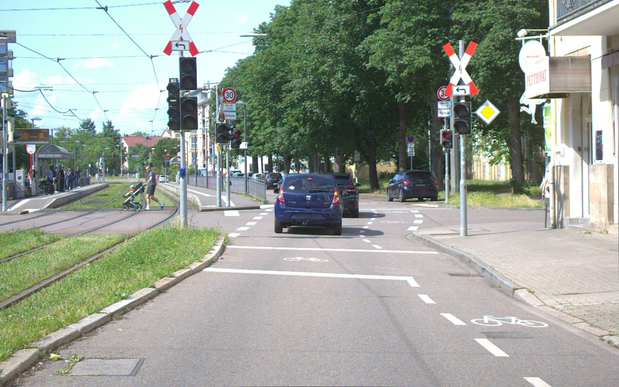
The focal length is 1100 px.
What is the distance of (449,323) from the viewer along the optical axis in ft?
37.6

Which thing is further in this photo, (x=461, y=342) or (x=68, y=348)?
(x=461, y=342)

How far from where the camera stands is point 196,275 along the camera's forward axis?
15.3 m

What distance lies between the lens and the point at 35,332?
30.8 feet

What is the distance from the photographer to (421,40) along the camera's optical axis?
45.7 meters

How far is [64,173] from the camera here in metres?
74.4

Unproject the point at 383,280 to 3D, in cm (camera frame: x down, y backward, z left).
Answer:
(129, -1579, -109)

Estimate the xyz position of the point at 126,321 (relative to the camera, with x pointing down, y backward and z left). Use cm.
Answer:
(128, -1084, 178)

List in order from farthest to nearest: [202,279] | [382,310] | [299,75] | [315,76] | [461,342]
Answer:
[299,75] > [315,76] > [202,279] > [382,310] > [461,342]

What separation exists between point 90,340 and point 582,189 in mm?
18415

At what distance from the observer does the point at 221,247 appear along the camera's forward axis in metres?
19.6

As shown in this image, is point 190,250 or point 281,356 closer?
point 281,356

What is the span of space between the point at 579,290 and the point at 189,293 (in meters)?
5.05

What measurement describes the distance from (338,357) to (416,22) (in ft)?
122

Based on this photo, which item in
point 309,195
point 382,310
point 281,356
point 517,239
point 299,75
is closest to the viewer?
point 281,356

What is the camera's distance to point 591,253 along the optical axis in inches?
743

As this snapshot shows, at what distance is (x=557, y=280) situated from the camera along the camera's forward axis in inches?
611

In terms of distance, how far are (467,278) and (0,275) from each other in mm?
6798

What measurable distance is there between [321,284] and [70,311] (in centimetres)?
468

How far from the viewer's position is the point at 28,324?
10065 millimetres

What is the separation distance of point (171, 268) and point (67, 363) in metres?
6.63

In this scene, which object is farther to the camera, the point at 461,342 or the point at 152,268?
the point at 152,268

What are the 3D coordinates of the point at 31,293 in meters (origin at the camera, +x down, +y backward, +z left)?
(1.24, -13.26, 3.31)
